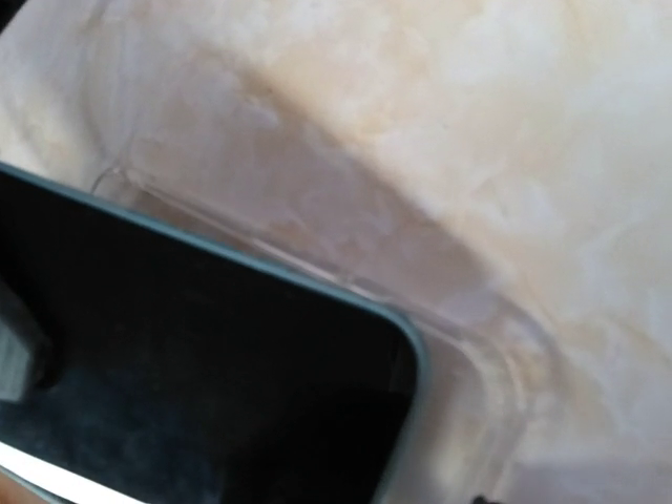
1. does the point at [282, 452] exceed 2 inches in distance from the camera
yep
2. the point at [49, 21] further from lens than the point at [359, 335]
yep
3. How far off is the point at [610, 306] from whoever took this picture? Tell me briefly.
Looks like 3.4 inches.
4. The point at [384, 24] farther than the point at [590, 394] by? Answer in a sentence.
The point at [384, 24] is 1.5 inches farther back.
